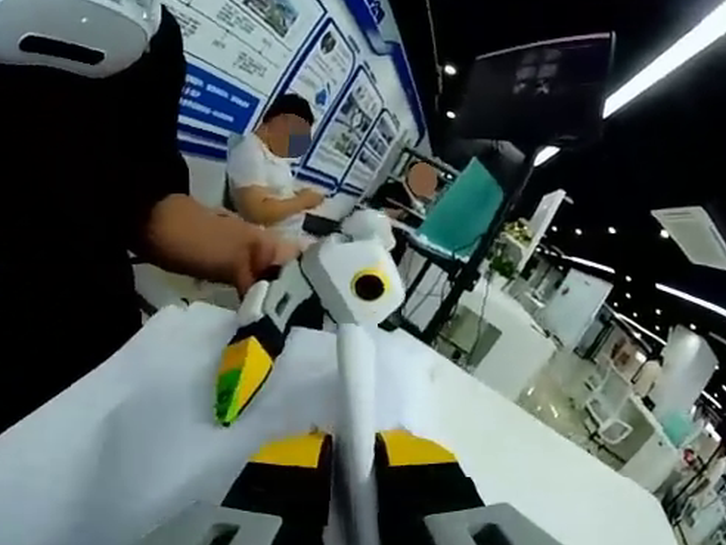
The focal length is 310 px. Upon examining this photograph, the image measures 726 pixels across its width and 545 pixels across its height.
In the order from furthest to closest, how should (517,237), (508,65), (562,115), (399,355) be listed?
(517,237), (508,65), (562,115), (399,355)

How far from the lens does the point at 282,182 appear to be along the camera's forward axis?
4.410ft

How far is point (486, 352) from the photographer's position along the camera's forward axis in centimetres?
185.1

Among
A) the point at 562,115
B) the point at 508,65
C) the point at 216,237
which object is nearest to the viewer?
the point at 216,237

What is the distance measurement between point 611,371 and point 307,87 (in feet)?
12.694

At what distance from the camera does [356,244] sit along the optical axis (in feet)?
0.769

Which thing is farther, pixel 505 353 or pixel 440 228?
pixel 505 353

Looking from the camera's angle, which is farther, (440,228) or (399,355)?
(440,228)

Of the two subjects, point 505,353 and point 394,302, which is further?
point 505,353

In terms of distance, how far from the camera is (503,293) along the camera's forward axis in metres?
2.776

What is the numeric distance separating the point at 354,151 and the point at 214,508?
11.815 ft

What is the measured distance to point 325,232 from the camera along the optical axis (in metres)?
1.523

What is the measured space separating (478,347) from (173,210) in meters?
1.971

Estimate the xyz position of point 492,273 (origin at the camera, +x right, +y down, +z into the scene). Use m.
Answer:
(1.331, 0.002, 3.018)

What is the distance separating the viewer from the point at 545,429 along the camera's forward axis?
486 mm

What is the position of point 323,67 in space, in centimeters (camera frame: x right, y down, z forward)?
(-27.1, -152.2, 192.2)

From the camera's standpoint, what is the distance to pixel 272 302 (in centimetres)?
20.0

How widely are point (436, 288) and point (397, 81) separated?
2.699 meters

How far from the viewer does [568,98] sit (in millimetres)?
516

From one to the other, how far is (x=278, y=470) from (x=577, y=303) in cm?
275.3

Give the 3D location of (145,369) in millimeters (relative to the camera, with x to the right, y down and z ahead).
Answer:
(-163, 71, 183)

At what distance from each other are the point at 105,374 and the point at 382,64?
3.286 m

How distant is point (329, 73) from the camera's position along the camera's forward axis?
6.657 feet
